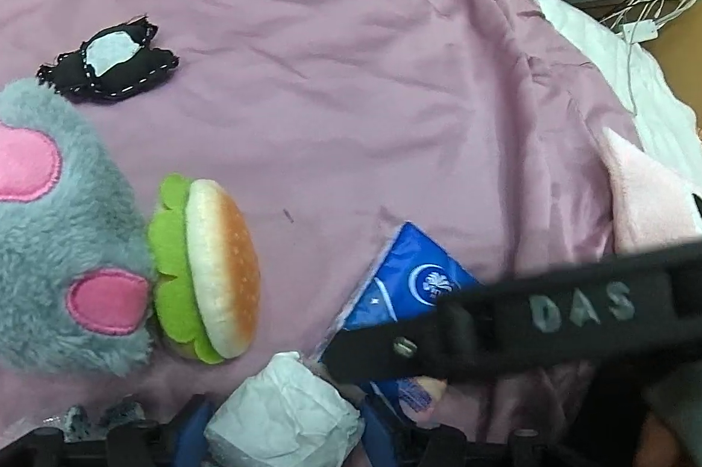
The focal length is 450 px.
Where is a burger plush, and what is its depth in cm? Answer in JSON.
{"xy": [206, 291], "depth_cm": 12.5}
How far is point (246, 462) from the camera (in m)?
0.130
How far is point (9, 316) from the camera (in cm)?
9.6
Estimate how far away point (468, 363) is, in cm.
8.6
